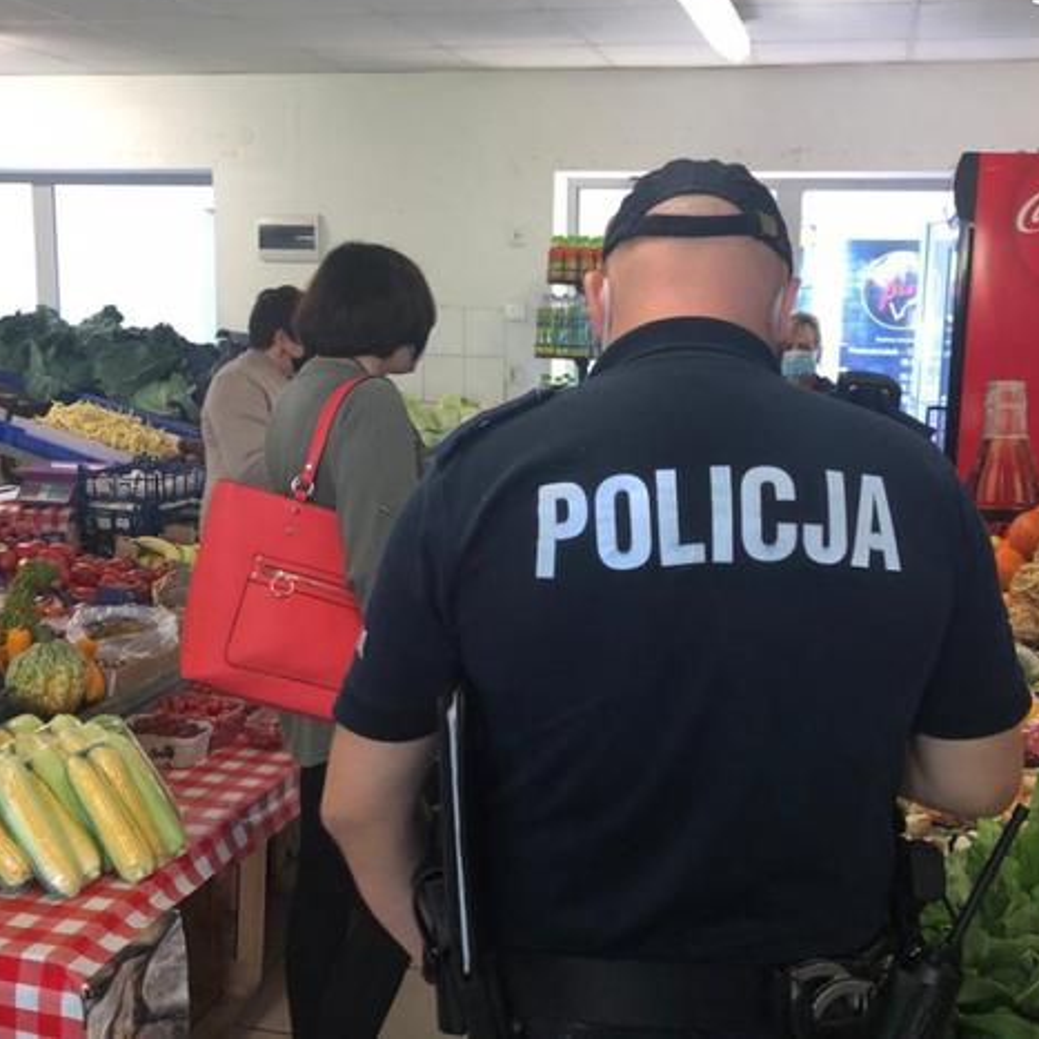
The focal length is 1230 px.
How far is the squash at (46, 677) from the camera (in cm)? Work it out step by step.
Edge pixels: (4, 677), (87, 677)
Physical span ≈ 17.0 cm
Apparent span = 87 − 4 = 83 px
Distance = focal length × physical span / apparent span = 1230 × 17.0 / 83 = 251.9 cm
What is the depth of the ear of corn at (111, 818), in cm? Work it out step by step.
Edge pixels: (73, 755), (143, 879)
Physical span ≈ 25.0 cm
Apparent span = √((143 − 73)² + (879 − 755)²) = 142 px
Distance = focal length × physical span / apparent span = 1230 × 25.0 / 142 = 216.5 cm
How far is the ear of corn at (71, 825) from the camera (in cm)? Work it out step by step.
Edge pixels: (36, 775), (91, 882)
Physical span ≈ 21.0 cm
Apparent span = √((91 − 36)² + (882 − 775)²) = 120 px
Distance = focal length × physical span / apparent span = 1230 × 21.0 / 120 = 215.2 cm
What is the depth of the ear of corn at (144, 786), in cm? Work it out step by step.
Edge pixels: (122, 735), (180, 855)
Physical span ≈ 24.7 cm
Apparent span = √((180 − 122)² + (855 − 735)²) = 133 px
Distance = focal length × physical span / apparent span = 1230 × 24.7 / 133 = 228.4 cm
